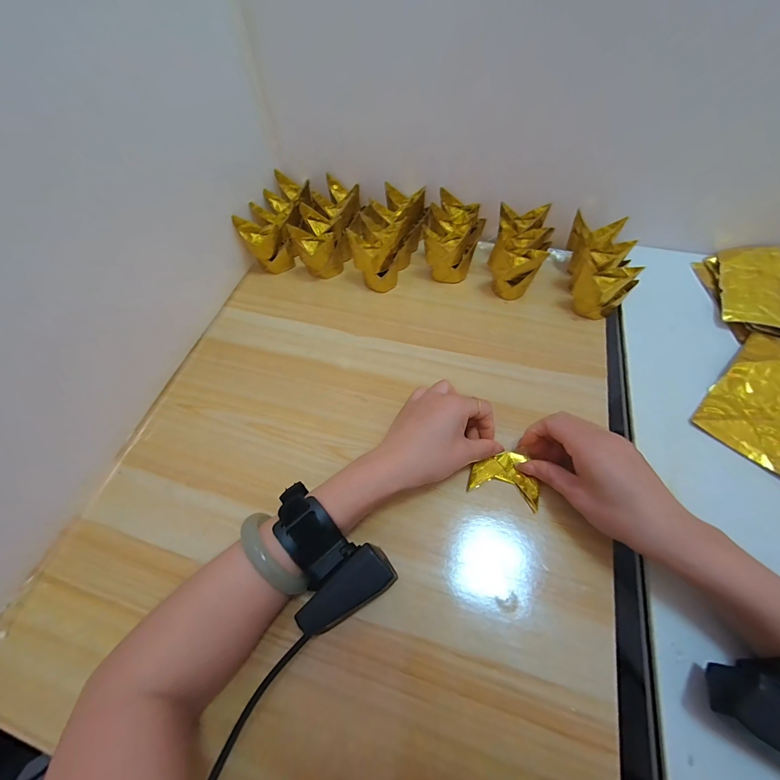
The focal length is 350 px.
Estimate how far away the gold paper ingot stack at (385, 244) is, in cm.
44.8
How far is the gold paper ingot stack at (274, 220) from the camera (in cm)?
46.7
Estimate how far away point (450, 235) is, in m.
0.411
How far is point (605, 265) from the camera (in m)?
0.371
